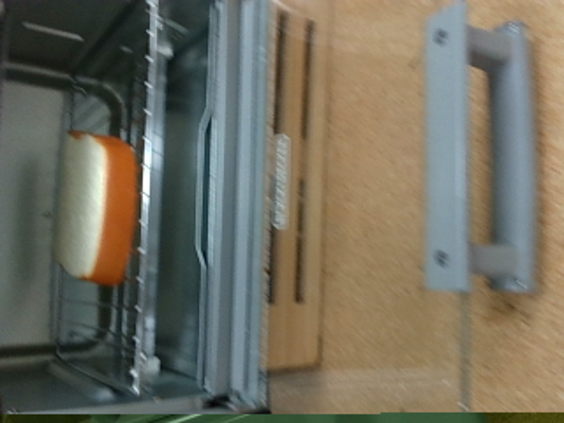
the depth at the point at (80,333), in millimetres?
About 522 mm

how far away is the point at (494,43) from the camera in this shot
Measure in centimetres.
About 25.5 cm

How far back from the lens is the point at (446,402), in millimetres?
About 301 mm

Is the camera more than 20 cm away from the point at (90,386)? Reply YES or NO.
YES

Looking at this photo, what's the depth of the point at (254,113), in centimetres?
About 36.6 cm

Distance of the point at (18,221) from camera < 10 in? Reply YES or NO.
NO

